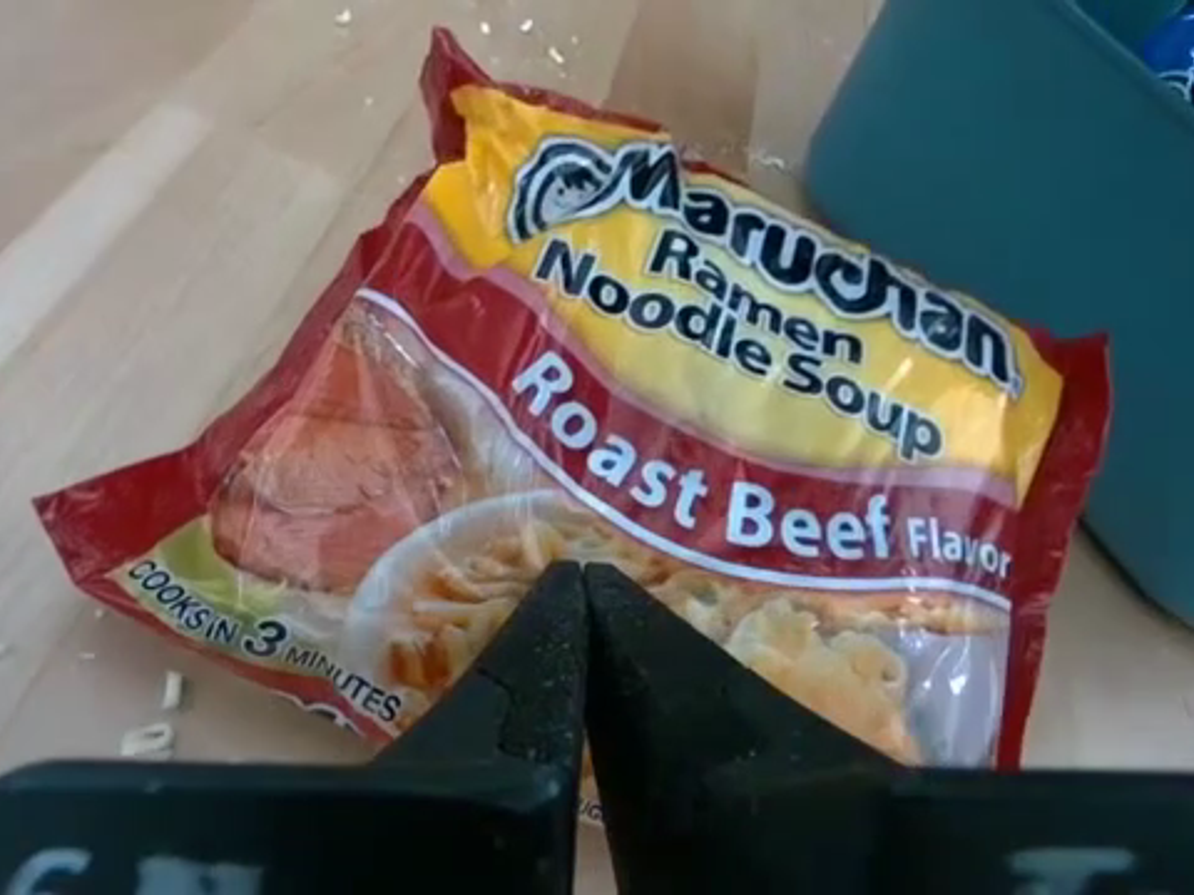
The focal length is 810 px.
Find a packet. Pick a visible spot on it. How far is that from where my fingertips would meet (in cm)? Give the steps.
Where the fingertips would meet: pixel (574, 596), depth ≈ 11.0 cm
Packet: pixel (618, 374), depth ≈ 12.7 cm
Ahead = object depth - fingertip depth = 12.7 - 11.0 = 1.7 cm
Right of the fingertips ≈ 0.8 cm
Down from the fingertips ≈ -3.2 cm
Distance = √(ahead² + right² + down²) = √(1.7² + 0.8² + (-3.2)²) = 3.7 cm
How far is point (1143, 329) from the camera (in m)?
0.186
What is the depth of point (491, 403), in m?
0.123
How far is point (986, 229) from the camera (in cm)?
20.8
